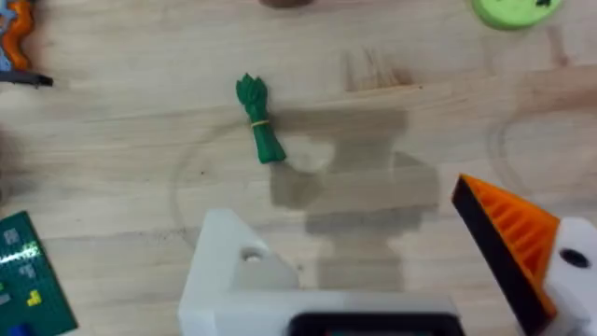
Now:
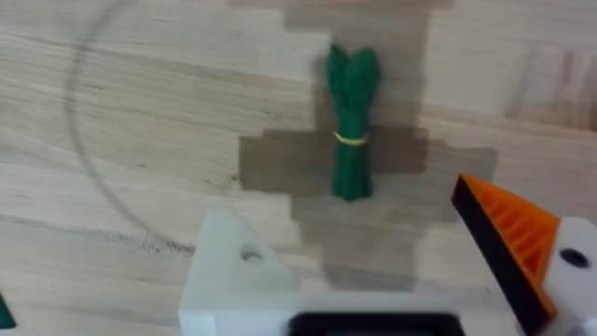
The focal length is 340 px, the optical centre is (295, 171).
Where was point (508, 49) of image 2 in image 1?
[331, 55]
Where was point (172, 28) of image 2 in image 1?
[152, 95]
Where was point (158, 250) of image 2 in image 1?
[165, 237]
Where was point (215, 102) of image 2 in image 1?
[182, 129]
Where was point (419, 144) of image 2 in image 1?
[304, 121]
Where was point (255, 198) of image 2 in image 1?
[218, 182]
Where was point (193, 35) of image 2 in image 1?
[164, 96]
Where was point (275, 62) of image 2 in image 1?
[209, 97]
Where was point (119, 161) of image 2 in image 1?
[134, 179]
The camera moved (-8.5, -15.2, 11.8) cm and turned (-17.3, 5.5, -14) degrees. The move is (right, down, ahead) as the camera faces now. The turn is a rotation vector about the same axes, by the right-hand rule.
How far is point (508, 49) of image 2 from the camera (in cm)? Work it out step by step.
Same point in image 1: (331, 55)
Lens distortion: small
With the camera's turn undone = (331, 55) rotated by (17.3, -5.5, 14) degrees = (346, -63)
Shift in x = 346 - 508 = -162 px
Pixels from centre = 346 - 295 = 51 px
Depth = (focal length · move right - pixels from centre · move ahead) / shift = (340 · (-8.5) - 51 · 11.8) / (-162) = (-2890 - 601.8) / (-162) = -3491.8 / (-162) = 21.6 cm
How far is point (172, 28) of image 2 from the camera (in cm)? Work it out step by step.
Same point in image 1: (152, 95)
Lens distortion: small
With the camera's turn undone = (152, 95) rotated by (17.3, -5.5, 14) degrees = (129, -77)
Shift in y = -77 - 28 = -105 px
Pixels from centre = -77 - 171 = -248 px
Depth = (focal length · move down - pixels from centre · move ahead) / shift = (340 · (-15.2) - (-248) · 11.8) / (-105) = (-5168 - (-2926.4)) / (-105) = -2241.6 / (-105) = 21.3 cm
